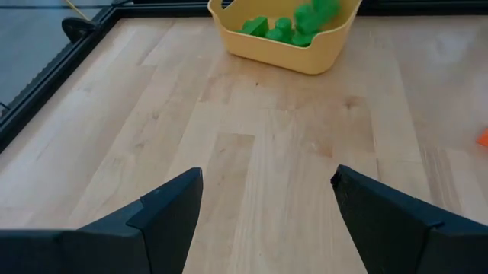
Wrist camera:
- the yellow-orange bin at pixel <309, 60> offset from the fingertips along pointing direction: 257 millimetres
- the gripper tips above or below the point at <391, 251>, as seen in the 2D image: above
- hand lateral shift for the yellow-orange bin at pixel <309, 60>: right by 75 millimetres
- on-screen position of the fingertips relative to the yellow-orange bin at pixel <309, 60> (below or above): below
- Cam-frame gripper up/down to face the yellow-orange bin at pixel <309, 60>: up
